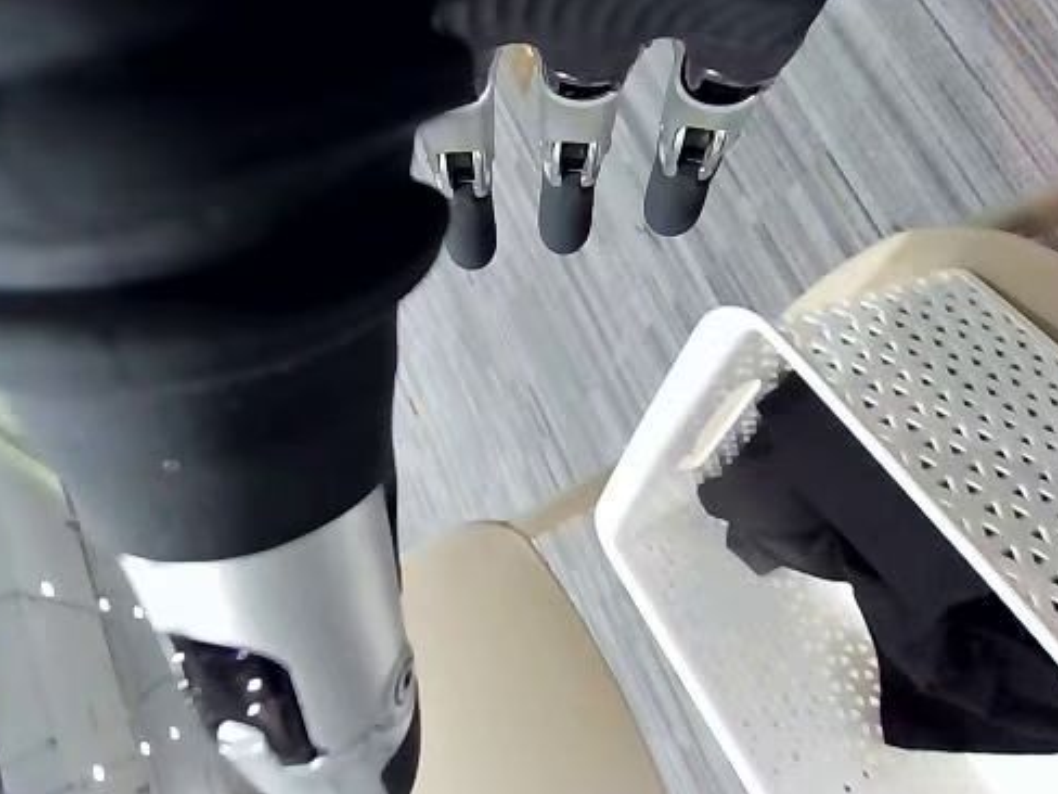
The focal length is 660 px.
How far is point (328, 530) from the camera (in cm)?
6.4
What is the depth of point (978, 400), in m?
0.29
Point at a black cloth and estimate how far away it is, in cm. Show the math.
Position in the image: (809, 504)
Edges: (747, 448), (1015, 752)
Apparent size = sqrt((1015 - 747)^2 + (752 - 448)^2) = 405 px
Physical size: about 22.3 cm
Distance = focal length * physical size / apparent size = 660 * 22.3 / 405 = 36.3 cm
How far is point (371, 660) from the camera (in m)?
0.07
